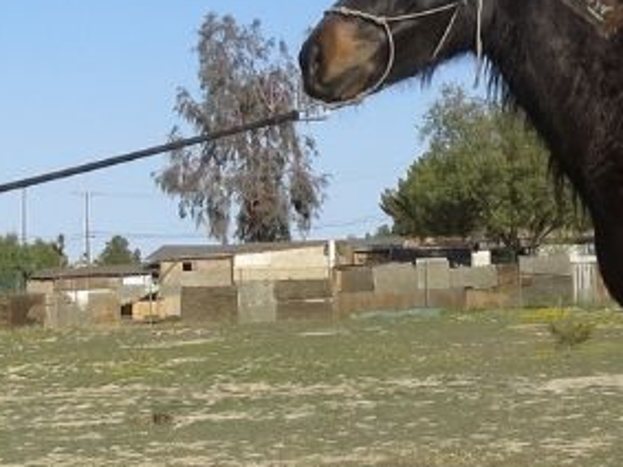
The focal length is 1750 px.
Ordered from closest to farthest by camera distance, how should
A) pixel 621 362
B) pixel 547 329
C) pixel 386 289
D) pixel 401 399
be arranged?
pixel 401 399, pixel 621 362, pixel 547 329, pixel 386 289

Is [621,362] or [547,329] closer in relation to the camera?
[621,362]

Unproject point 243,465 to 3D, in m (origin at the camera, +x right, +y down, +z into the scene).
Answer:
(-0.55, 1.87, 14.10)

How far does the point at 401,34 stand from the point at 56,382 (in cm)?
2199

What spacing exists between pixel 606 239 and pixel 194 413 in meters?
14.1

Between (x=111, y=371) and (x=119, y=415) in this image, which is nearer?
(x=119, y=415)

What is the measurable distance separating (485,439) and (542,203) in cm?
6433

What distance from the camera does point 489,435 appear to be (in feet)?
51.1

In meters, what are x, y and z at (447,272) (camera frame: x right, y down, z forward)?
(4.33, 1.22, 55.38)

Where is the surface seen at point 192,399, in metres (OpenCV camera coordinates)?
(-1.52, 2.13, 22.51)

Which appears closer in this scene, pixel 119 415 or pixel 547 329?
pixel 119 415

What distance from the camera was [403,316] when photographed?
49507mm

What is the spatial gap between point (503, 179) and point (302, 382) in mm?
54741

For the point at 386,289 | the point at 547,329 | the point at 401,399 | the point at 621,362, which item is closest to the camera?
the point at 401,399

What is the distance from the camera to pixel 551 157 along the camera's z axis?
22.6ft

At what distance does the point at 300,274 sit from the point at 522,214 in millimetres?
17332

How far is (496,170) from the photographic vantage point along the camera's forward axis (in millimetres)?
78946

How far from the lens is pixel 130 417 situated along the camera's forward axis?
19813 millimetres

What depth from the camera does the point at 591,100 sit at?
6.65 metres

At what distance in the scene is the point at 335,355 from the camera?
30899 millimetres

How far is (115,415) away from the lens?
20621 mm

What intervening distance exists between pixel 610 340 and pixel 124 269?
46792mm

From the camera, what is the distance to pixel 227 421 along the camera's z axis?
739 inches
